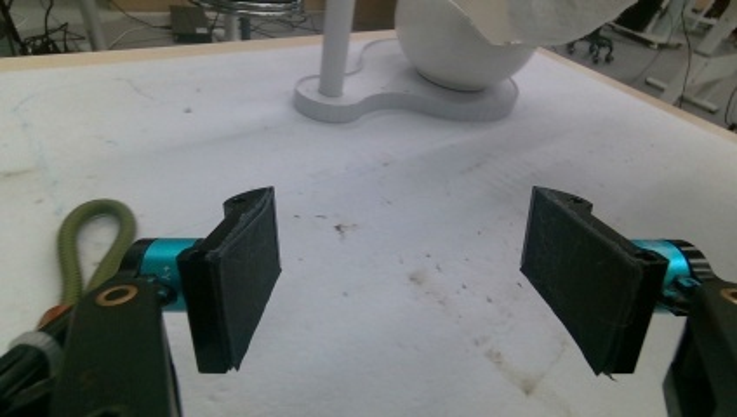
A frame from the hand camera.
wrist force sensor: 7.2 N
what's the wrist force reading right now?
The wrist force sensor reads 7.2 N.

Estimate depth: the white bowl near (461, 52).
The camera is 12.4 inches from the white bowl near (461, 52).

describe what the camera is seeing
Two open black gripper fingers with teal parts over a dirty white tabletop, with a green cord loop at left and a white bowl and pole on a grey base at the back.

I need to know which of the spot at pixel (138, 214) and the spot at pixel (491, 103) is farther from the camera.
I'd go with the spot at pixel (491, 103).

How far apart are the spot at pixel (537, 304) and the white bowl near (461, 52) in real space, point to point?
Somewhere around 8.5 inches.

Taking depth into account, what's the distance between the spot at pixel (237, 237) and the spot at pixel (138, 214)?
Approximately 5.7 inches.

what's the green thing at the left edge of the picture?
It looks like a loop of green cord.

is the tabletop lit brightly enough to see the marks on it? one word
Yes

